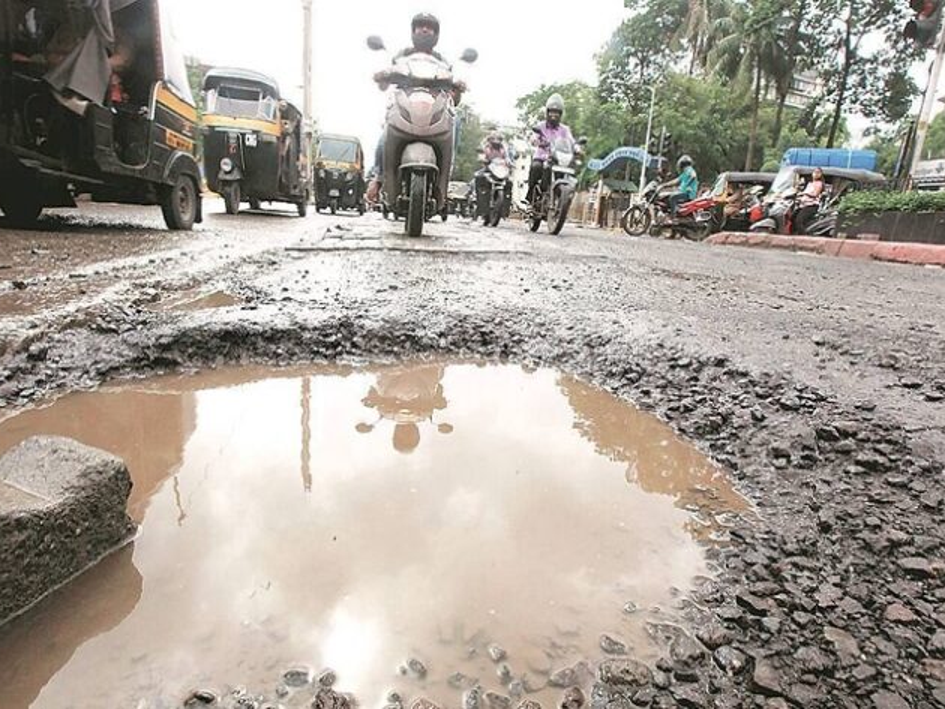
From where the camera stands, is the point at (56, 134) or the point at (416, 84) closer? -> the point at (56, 134)
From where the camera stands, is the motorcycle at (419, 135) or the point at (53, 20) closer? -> the point at (53, 20)
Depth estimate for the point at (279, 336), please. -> about 8.1 feet
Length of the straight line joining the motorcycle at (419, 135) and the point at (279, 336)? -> about 8.8 feet
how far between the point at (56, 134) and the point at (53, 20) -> about 1.9 feet
